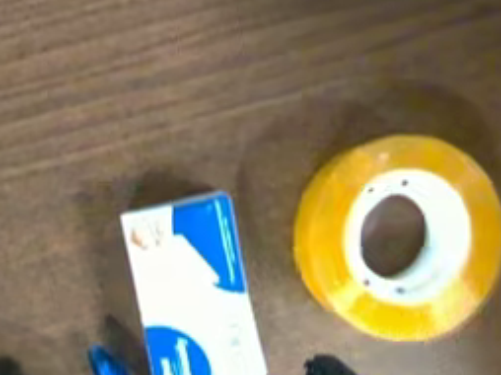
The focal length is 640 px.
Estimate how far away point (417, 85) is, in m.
0.198
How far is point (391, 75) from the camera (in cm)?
19.8
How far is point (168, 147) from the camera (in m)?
0.195
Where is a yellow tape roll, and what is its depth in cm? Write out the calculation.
Position in the image: (405, 306)
Edge pixels: (399, 137), (399, 340)
Size in the image = 340 - 137 = 203 px
Actual size ≈ 5.6 cm
Distance from the camera = focal length · actual size / size in the image = 640 · 5.6 / 203 = 17.7 cm
